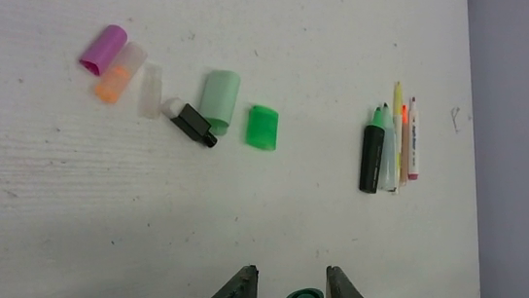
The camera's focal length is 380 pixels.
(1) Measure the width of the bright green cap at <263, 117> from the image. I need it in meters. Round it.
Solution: Probably around 0.02 meters.
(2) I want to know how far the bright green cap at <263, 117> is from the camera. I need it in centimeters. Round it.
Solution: Roughly 30 centimeters.
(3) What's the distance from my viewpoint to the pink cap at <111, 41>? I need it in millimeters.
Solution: 217 millimeters from the camera.
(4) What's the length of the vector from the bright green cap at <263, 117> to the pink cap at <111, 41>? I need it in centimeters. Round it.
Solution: Approximately 12 centimeters.
